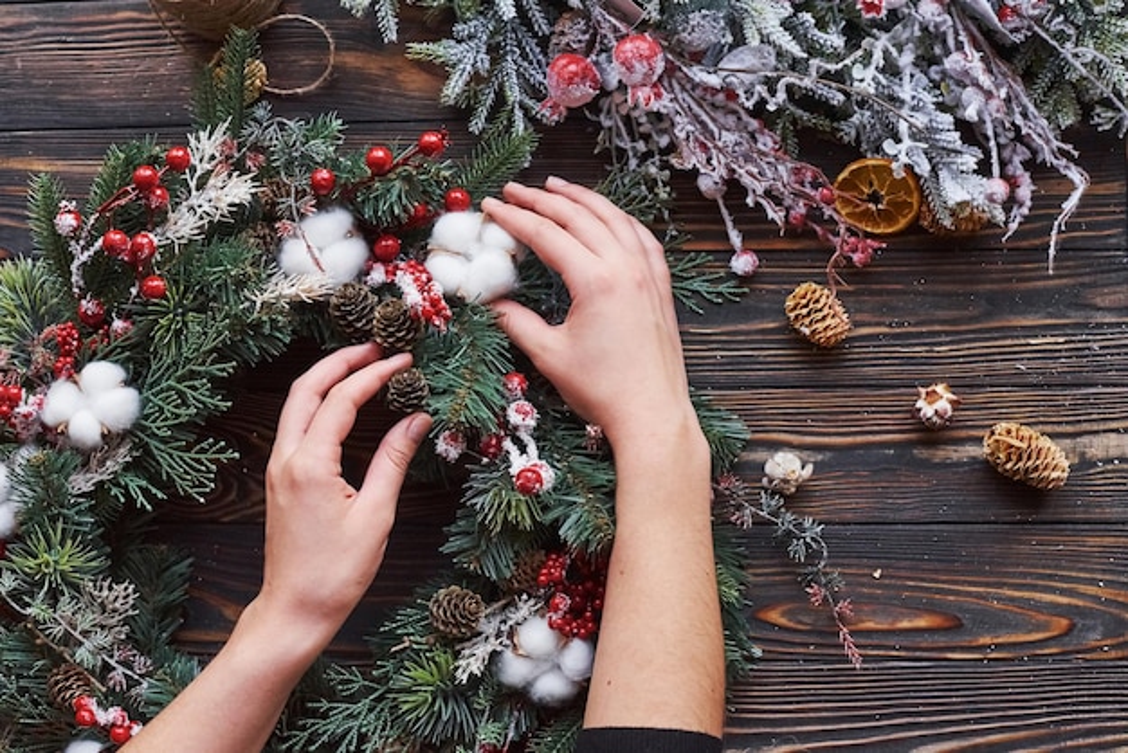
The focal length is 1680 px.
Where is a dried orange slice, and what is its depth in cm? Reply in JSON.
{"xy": [876, 197], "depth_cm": 105.4}
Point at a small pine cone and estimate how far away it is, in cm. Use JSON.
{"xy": [1026, 456], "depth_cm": 102.1}
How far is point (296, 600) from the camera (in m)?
0.914
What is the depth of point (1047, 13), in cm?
102.3
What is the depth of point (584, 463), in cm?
97.5
